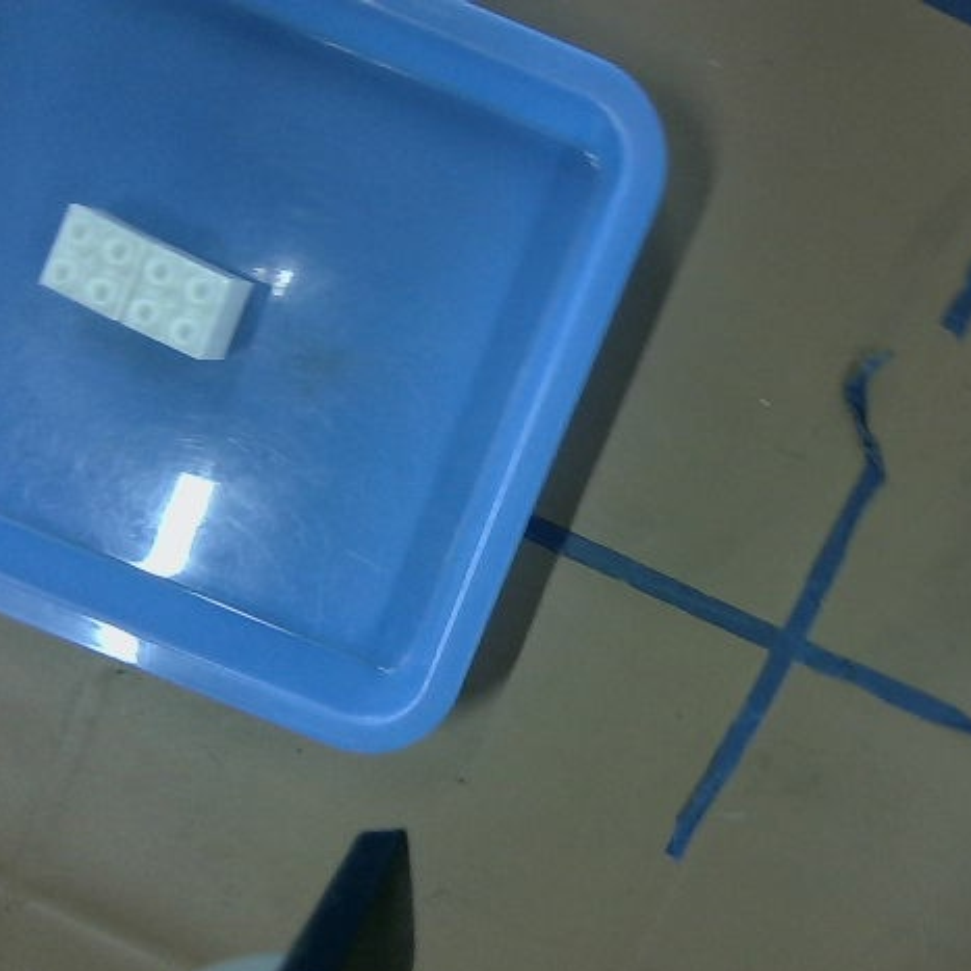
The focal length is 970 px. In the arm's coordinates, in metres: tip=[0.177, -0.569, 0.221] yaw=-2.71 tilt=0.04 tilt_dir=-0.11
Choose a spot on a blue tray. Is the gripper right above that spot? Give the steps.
Blue tray: at (279, 525)
Going straight down, the gripper lands at: (679, 594)
Gap right in the image ≈ -0.157 m
Gap up in the image ≈ 0.030 m
Image right, in the arm's axes = (cos(yaw), sin(yaw)) = (cos(-2.71), sin(-2.71)) = (-0.908, -0.418)
Image up, in the arm's axes = (-sin(yaw), cos(yaw)) = (0.418, -0.908)
Move = gap right · image right + gap up · image up = -0.157 · (-0.908, -0.418) + 0.030 · (0.418, -0.908) = (0.155, 0.038) m
Goal = tip + move = (0.177, -0.569) + (0.155, 0.038) = (0.332, -0.531) m
Distance to move = √(0.155² + 0.038²) = 0.160 m
Lined up (within 0.02 m)? 0.160 ≥ 0.02, so no
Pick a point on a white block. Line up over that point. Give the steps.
White block: at (105, 265)
Going straight down, the gripper lands at: (679, 594)
Gap right in the image ≈ -0.206 m
Gap up in the image ≈ 0.129 m
Image right, in the arm's axes = (cos(yaw), sin(yaw)) = (cos(-2.71), sin(-2.71)) = (-0.908, -0.418)
Image up, in the arm's axes = (-sin(yaw), cos(yaw)) = (0.418, -0.908)
Move = gap right · image right + gap up · image up = -0.206 · (-0.908, -0.418) + 0.129 · (0.418, -0.908) = (0.241, -0.031) m
Goal = tip + move = (0.177, -0.569) + (0.241, -0.031) = (0.418, -0.600) m
Distance to move = √(0.241² + (-0.031)²) = 0.243 m
Lined up to begin with (within 0.02 m)? 0.243 ≥ 0.02, so no
